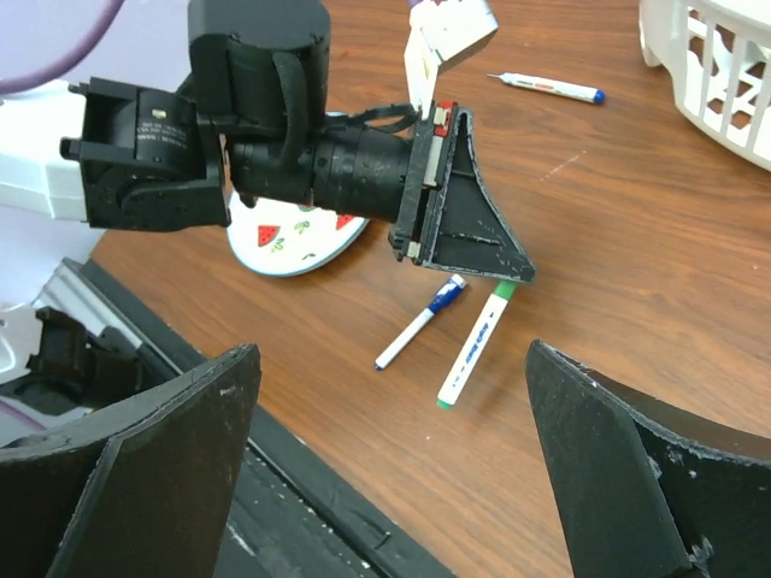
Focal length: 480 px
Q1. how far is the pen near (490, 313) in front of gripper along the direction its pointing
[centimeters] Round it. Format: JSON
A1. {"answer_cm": 12}

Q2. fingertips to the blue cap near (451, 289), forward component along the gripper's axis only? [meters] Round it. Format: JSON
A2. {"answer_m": 0.19}

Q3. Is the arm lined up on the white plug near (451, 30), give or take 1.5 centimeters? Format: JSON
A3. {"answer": false}

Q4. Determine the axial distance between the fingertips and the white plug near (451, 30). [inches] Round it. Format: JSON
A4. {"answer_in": 8}

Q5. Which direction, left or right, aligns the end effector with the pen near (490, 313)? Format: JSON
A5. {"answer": "right"}

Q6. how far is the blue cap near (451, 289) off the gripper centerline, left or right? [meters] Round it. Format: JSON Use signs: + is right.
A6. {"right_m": 0.05}

